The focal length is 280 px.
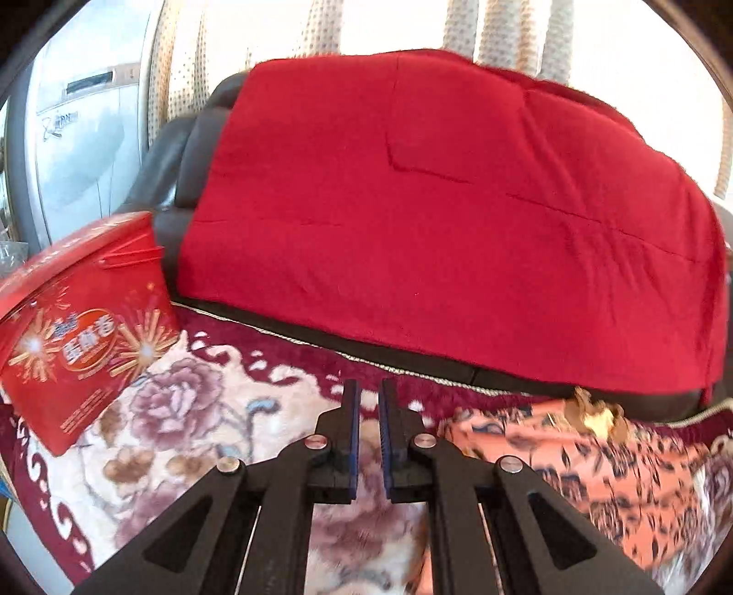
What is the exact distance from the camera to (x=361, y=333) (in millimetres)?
375

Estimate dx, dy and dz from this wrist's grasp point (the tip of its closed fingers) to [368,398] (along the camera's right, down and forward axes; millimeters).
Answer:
(3, 62, 185)

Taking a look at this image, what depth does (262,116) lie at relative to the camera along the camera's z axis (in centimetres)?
39.8

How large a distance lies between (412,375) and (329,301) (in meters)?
0.151

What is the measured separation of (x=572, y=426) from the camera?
0.853 feet

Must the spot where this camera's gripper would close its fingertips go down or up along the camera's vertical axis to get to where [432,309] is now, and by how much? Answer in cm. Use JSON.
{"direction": "up", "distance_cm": 4.2}

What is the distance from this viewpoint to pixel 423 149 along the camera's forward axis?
1.169 feet

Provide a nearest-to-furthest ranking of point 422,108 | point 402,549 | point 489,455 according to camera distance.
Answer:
point 402,549 < point 489,455 < point 422,108

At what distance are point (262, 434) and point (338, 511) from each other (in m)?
0.107

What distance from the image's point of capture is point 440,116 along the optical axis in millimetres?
350

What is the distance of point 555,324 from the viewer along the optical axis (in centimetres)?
33.1

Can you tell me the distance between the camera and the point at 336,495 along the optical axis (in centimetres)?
6.5

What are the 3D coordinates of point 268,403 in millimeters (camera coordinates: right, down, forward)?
(-106, 97, 283)

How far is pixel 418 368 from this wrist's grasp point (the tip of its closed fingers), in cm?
25.8

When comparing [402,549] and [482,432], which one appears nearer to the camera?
[402,549]

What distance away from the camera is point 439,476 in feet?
0.202

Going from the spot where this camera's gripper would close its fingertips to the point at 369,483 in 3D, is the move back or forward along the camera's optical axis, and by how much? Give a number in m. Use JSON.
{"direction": "forward", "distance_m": 0.103}

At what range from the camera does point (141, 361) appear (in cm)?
29.5

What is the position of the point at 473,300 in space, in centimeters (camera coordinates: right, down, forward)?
(14.1, -1.9, 35.2)

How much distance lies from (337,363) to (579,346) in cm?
35.0

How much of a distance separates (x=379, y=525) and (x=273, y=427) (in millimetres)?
142

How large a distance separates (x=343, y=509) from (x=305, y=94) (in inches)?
23.93

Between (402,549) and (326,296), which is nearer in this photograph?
(402,549)

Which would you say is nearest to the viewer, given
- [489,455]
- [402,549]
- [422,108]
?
[402,549]

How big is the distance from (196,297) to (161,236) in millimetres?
174

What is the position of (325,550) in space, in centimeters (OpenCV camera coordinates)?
(-3.4, 20.0, 17.4)
